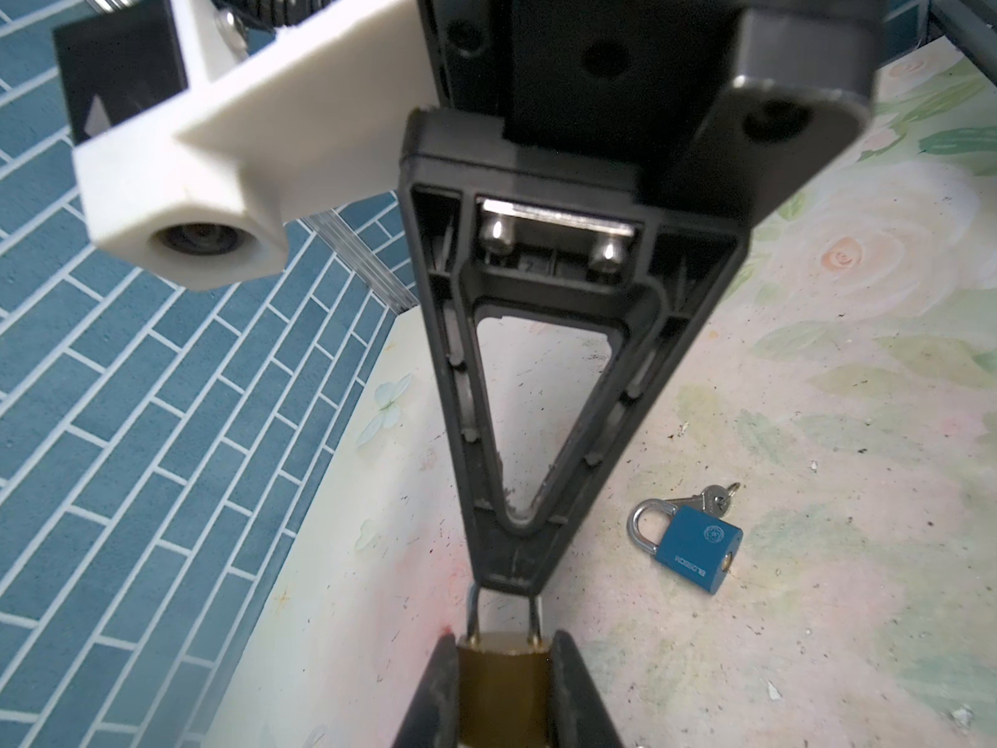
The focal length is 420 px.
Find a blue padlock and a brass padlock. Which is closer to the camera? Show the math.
Blue padlock: pixel (699, 543), depth: about 24.1 cm
Brass padlock: pixel (503, 661), depth: about 8.6 cm
Comparison: 8.6 < 24.1
Closer: brass padlock
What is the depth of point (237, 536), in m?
0.524
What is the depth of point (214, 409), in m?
0.526
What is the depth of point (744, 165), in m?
0.062
